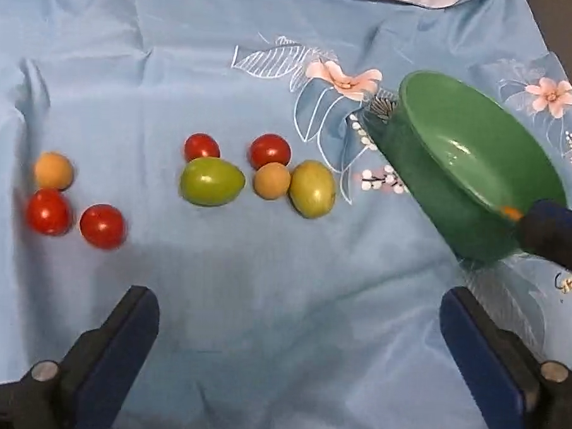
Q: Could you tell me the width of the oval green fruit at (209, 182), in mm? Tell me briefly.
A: The oval green fruit at (209, 182) measures 45 mm across.
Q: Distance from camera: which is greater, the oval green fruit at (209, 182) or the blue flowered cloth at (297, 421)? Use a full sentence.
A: Between the blue flowered cloth at (297, 421) and the oval green fruit at (209, 182), the one that lies farther from the camera is the oval green fruit.
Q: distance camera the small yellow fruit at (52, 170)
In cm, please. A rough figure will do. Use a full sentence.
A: The distance from the camera to the small yellow fruit at (52, 170) is 21 cm.
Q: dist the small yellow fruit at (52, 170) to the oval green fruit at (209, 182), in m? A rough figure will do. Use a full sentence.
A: In the real scene, the small yellow fruit at (52, 170) and the oval green fruit at (209, 182) are separated by 0.11 m, point to point.
